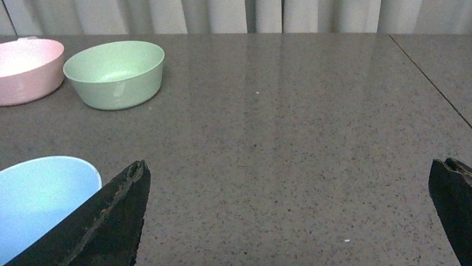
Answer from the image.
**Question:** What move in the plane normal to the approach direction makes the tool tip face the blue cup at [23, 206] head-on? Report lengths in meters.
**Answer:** Shift it 0.150 meters left and 0.100 meters down.

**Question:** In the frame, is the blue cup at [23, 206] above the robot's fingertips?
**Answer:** No.

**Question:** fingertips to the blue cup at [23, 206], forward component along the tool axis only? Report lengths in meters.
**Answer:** 0.072 meters forward.

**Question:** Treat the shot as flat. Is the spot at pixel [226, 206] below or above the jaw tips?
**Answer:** In the shot, the spot at pixel [226, 206] is below the jaw tips.

